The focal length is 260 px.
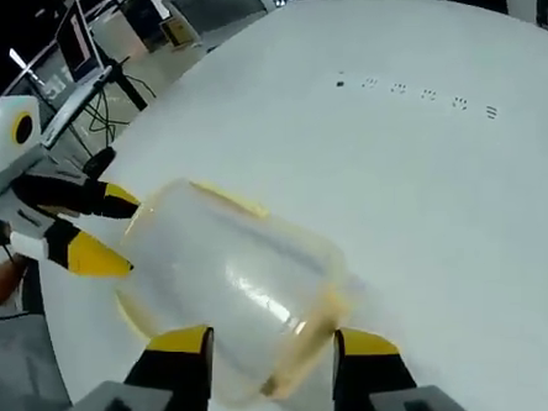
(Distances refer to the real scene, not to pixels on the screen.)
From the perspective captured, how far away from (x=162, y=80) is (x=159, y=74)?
0.410 m

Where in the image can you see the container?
(230, 289)

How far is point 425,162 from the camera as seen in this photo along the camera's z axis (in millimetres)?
216

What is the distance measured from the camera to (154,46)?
4.001m

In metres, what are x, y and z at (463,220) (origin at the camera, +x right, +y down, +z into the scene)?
(0.157, 0.013, 0.173)

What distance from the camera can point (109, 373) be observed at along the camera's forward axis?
0.207 meters

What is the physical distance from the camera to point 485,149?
0.194 metres

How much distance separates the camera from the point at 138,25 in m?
3.544

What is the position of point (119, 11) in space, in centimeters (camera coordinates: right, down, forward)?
(-290.5, -366.5, 320.2)

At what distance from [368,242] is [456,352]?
11.5cm

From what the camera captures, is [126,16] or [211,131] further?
[126,16]

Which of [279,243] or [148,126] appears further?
[148,126]

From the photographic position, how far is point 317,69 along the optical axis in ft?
1.224

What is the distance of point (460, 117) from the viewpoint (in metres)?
0.225

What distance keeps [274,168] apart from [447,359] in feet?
0.806

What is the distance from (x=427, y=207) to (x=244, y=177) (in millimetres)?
194

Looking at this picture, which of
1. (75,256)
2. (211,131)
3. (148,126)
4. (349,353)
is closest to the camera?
(349,353)

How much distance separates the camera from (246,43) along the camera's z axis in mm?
582
